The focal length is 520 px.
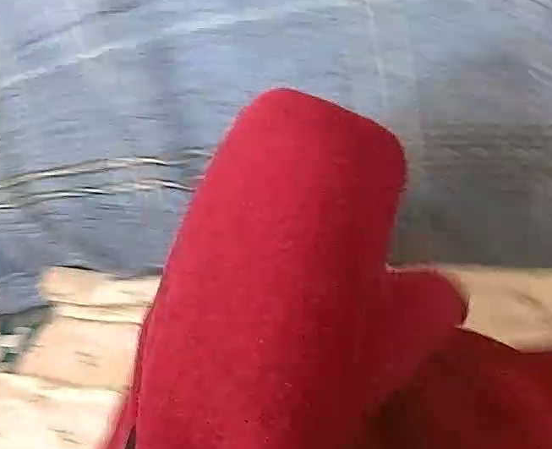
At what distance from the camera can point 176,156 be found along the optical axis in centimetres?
29.5

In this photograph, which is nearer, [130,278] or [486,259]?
[486,259]

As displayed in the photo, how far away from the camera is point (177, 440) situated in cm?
8.0

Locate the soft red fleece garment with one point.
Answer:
(276, 269)

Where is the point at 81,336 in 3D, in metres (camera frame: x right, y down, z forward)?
(-0.140, 0.080, 0.351)

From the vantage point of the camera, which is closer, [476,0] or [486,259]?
[476,0]

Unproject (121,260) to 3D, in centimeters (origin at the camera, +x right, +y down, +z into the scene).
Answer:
(-10.9, 2.4, 35.5)

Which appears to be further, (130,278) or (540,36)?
(130,278)

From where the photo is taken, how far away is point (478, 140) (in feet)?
0.80

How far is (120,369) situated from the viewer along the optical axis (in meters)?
0.31

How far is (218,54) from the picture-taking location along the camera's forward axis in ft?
0.86

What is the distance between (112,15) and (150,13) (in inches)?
0.94

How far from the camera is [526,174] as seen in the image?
0.795ft

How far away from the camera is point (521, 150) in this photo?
0.24m

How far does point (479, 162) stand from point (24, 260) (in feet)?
1.12

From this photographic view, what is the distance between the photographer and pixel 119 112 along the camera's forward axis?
0.29 m

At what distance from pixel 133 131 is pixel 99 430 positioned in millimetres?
179

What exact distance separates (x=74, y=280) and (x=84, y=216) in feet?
0.21
